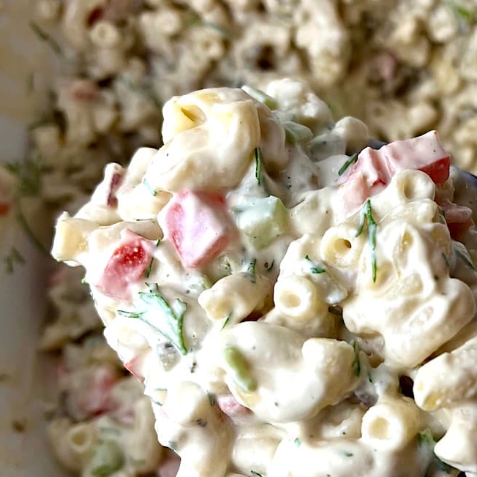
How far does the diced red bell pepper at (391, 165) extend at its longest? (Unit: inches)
0.8 in
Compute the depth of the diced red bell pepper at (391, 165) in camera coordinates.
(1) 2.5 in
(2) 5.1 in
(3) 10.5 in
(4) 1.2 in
3
